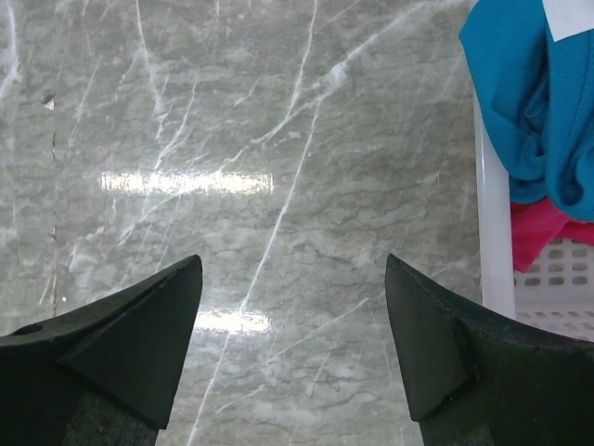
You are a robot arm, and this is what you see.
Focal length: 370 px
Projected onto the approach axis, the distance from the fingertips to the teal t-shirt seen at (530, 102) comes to 2 in.
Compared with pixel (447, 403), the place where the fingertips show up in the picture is higher.
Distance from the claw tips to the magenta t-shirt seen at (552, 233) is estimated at 5 in.
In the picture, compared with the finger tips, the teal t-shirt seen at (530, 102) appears higher.
